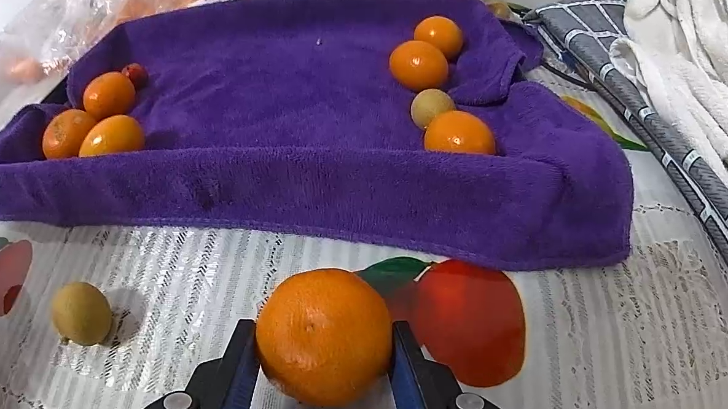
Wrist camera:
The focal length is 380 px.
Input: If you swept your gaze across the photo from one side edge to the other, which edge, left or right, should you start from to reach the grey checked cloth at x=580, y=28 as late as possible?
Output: Left
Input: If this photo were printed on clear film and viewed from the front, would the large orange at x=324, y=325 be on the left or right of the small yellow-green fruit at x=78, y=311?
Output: Right
